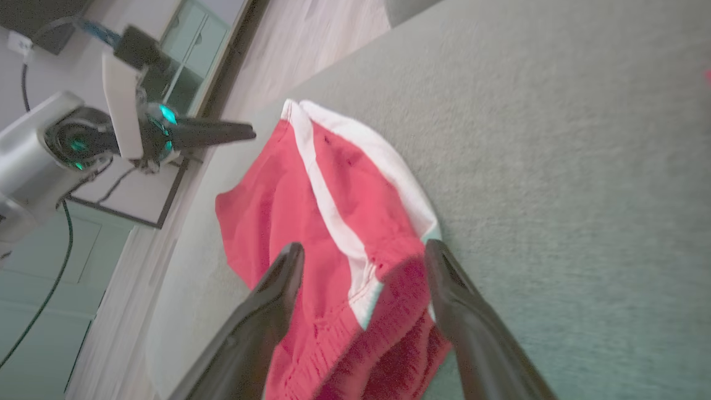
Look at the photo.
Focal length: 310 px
> Of the two, the surface at (469, 310) and the surface at (29, 252), which one is farther back?
the surface at (29, 252)
> Distance of the surface at (302, 25) from the lens? In feet, please. Roughly is fine. Write numbers in words.
six feet
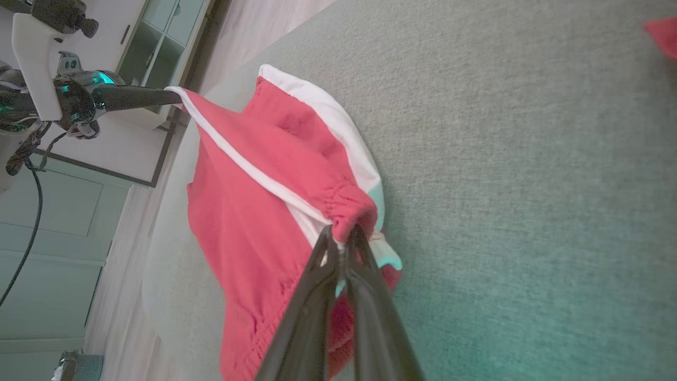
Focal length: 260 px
> Distance of the surface at (151, 34) from the lens? In feet, please. Roughly is fine. Write numbers in words.
six feet
